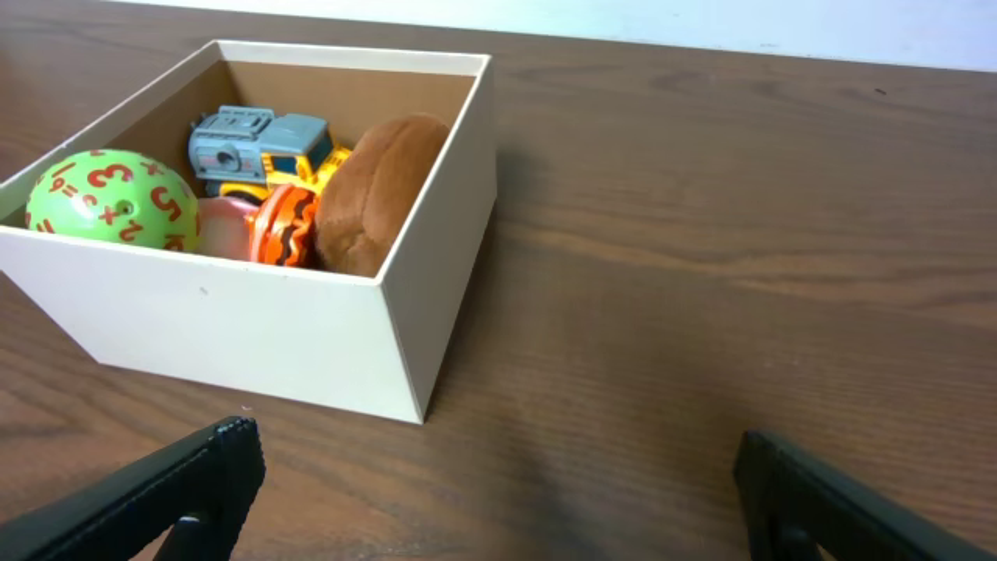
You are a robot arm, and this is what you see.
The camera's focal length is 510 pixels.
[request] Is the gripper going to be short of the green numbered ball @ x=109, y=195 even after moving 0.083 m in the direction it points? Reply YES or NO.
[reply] YES
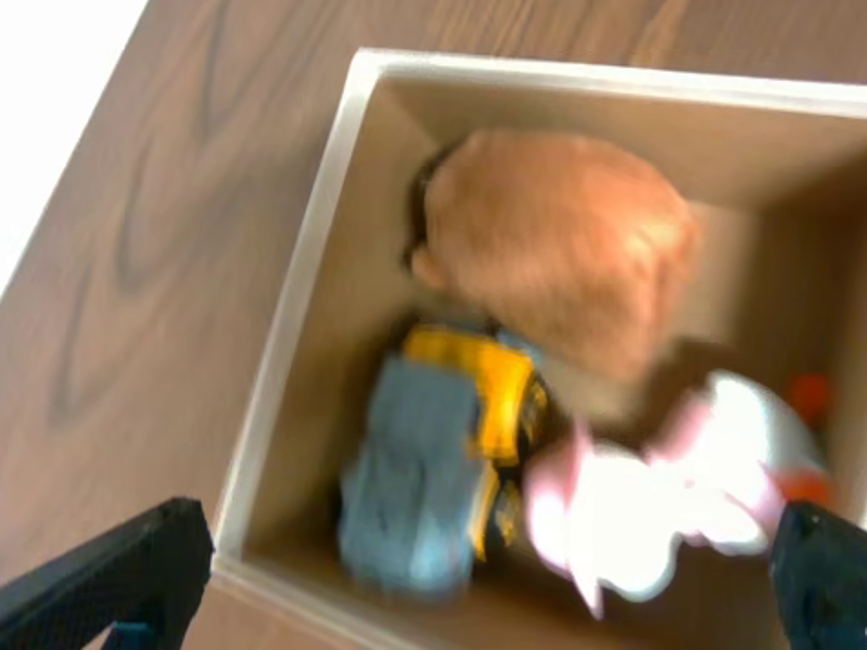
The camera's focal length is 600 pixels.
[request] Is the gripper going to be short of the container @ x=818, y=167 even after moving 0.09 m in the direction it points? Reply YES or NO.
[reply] YES
